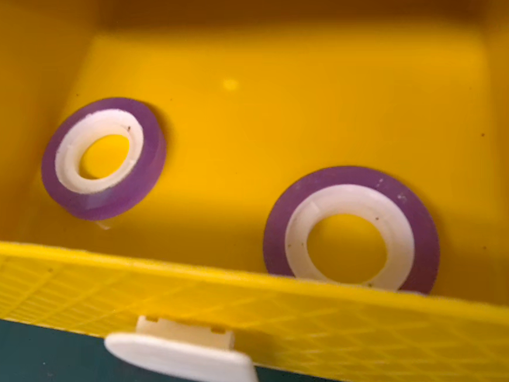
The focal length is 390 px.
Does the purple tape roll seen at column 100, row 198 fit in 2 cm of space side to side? No.
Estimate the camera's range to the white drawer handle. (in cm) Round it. 9
